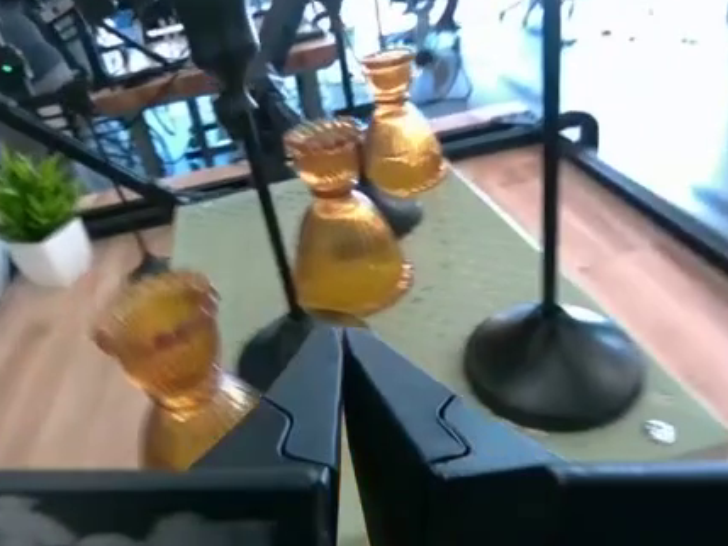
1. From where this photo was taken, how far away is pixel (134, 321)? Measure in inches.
6 in from the camera.
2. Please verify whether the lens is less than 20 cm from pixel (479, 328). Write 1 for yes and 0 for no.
0
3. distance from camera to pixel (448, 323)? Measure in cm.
Pixel (448, 323) sits about 28 cm away.
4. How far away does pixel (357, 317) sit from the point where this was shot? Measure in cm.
It's 29 cm away.
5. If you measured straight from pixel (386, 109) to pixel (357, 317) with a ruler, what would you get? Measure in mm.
Around 183 mm, point to point.
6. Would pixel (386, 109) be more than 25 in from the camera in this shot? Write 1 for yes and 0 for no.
0
